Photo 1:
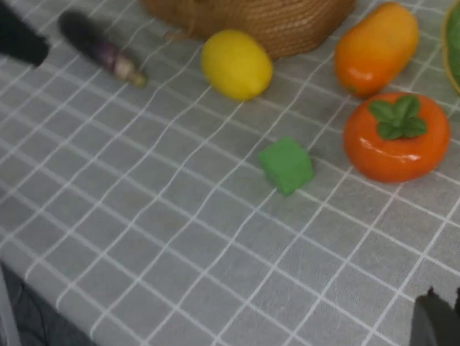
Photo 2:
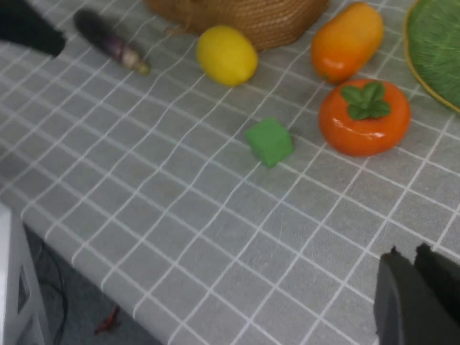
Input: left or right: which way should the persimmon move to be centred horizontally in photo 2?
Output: left
